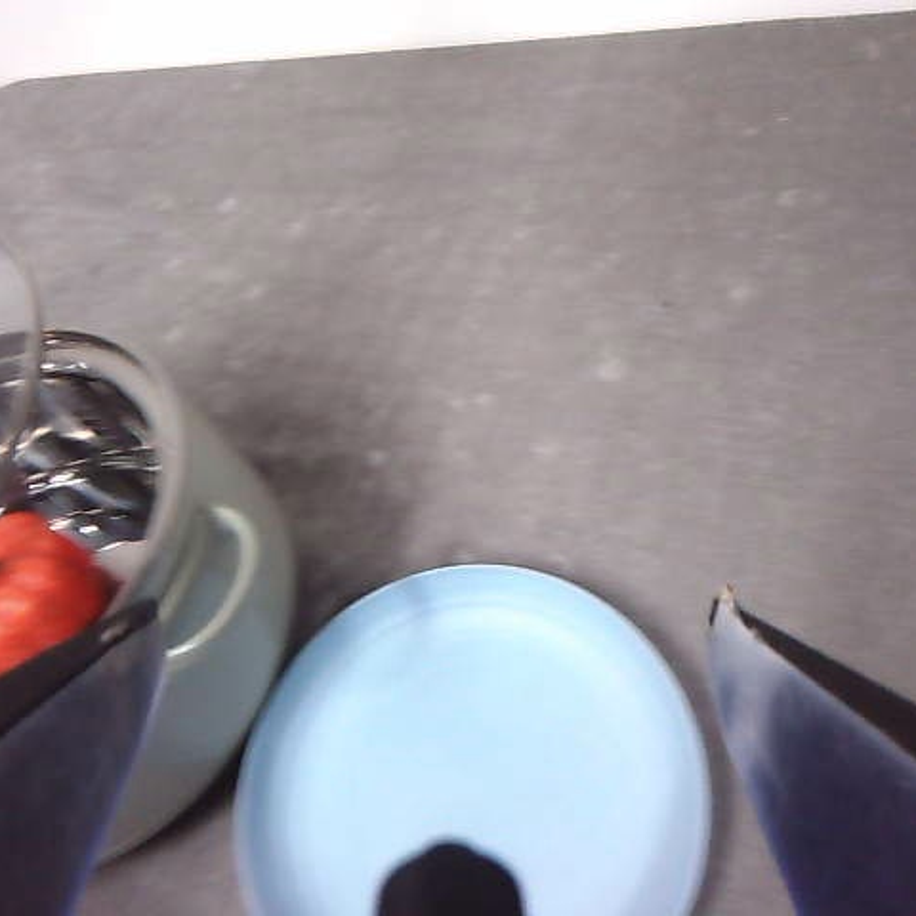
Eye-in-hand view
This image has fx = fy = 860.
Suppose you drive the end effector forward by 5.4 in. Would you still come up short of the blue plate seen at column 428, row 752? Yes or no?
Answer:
Yes
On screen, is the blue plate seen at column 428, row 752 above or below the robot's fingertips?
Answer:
Below
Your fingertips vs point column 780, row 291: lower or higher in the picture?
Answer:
Lower
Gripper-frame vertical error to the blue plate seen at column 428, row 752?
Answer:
Down by 7.6 in
